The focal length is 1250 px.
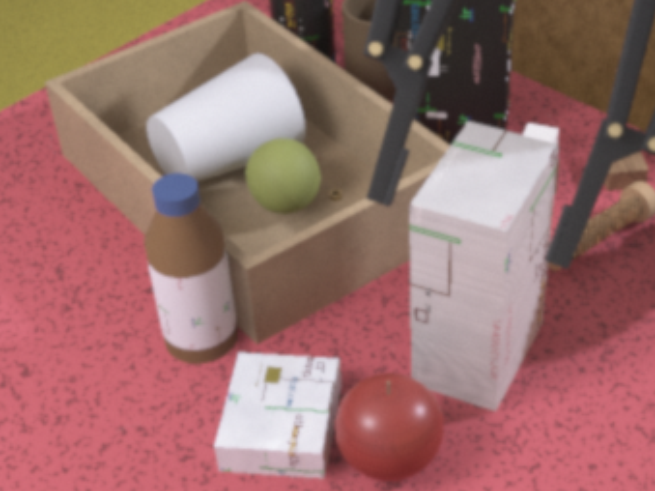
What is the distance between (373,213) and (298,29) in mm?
283

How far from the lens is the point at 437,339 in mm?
839

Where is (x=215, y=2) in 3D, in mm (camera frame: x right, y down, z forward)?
(-113, -245, 1290)

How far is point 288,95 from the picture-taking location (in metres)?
1.03

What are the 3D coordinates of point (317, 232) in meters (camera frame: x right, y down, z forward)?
(-0.007, -0.009, 0.896)

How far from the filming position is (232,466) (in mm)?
827

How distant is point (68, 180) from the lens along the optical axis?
3.543 ft

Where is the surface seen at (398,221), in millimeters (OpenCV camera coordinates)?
(54, -18, 947)

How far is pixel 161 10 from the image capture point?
2.90 m

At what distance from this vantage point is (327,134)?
1.10m

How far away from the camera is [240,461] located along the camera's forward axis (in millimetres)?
821

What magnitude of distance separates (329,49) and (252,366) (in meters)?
0.41

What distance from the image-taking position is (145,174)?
3.140 ft

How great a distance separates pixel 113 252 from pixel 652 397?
0.44 metres

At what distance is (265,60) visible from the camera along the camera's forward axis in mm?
1041
